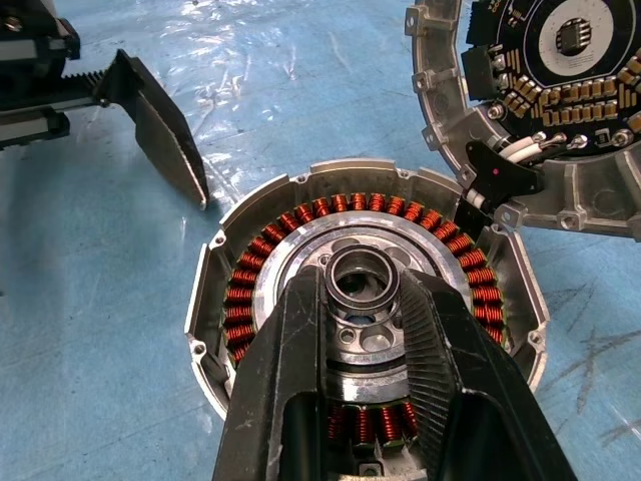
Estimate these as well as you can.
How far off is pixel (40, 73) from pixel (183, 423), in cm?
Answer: 14.0 cm.
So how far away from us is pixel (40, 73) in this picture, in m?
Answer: 0.149 m.
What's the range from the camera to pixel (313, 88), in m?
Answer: 0.228 m.
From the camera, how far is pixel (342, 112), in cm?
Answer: 21.2 cm.
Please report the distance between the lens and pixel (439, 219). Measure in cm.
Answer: 12.2 cm.
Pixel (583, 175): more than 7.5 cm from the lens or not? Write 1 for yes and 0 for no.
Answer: 1
